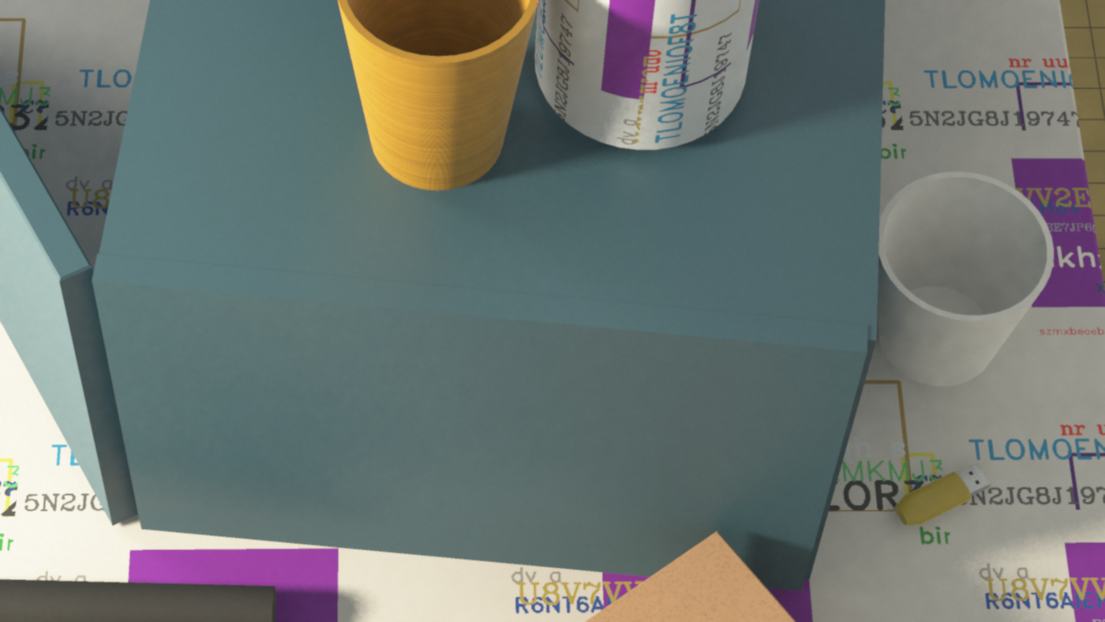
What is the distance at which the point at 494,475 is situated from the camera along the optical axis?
45.68 inches

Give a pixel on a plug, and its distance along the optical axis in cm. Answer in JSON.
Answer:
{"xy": [942, 495], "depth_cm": 124.8}

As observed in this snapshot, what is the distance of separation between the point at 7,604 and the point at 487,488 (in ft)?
0.705

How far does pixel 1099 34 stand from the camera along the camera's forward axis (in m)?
2.175

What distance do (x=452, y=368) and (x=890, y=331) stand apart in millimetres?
268

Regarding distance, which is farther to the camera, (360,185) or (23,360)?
(23,360)

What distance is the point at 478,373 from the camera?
1087mm

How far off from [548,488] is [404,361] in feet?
0.374

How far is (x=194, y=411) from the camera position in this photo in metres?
1.134

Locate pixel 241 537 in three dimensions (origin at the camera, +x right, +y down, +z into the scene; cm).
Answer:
(-14.0, 10.2, 123.2)

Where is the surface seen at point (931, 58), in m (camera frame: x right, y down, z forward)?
(0.193, -0.128, 1.388)

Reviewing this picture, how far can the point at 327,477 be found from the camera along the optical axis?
1175 millimetres

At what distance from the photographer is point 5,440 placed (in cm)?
125.4

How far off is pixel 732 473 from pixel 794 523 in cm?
5.1

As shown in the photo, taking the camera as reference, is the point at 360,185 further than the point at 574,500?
No

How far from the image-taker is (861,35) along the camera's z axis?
1127 mm

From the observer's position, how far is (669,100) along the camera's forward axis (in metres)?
1.058

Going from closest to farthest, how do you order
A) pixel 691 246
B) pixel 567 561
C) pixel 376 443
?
pixel 691 246 < pixel 376 443 < pixel 567 561
